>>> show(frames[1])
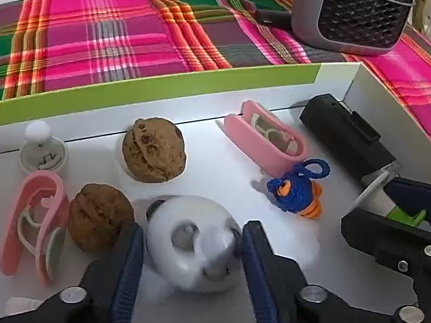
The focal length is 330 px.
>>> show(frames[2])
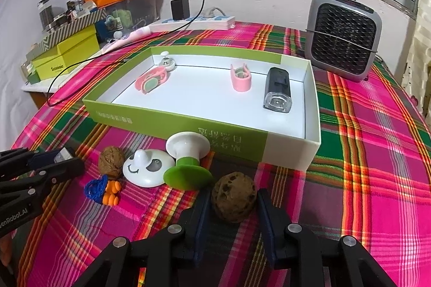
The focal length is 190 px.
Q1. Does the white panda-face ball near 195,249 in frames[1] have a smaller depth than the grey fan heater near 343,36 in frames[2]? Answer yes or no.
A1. yes

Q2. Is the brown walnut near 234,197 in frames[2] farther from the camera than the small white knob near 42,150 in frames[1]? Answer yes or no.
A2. no

